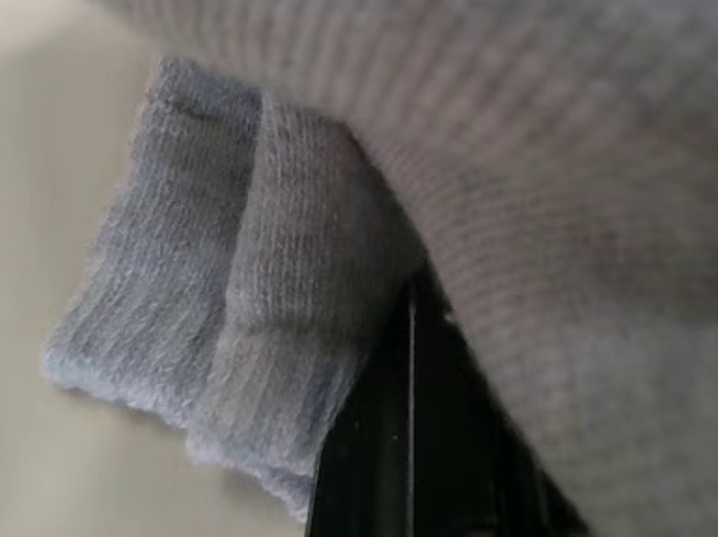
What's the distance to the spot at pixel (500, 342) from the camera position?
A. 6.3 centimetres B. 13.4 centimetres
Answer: A
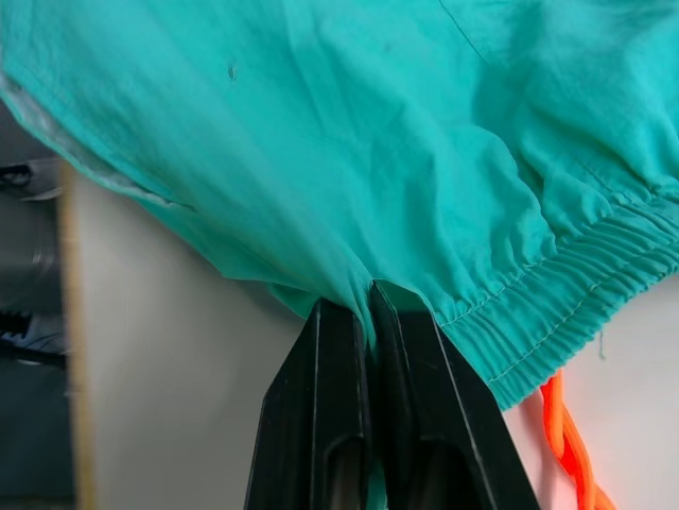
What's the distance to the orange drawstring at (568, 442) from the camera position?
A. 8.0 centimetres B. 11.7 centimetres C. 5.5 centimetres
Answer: B
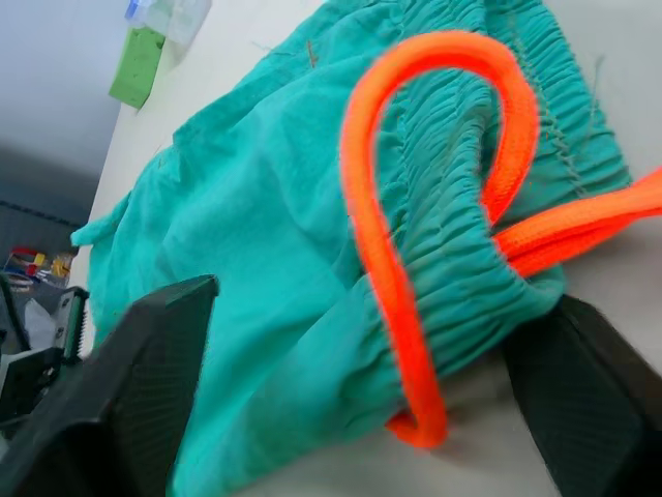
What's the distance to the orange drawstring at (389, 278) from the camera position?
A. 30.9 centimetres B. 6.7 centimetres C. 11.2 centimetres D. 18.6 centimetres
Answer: B
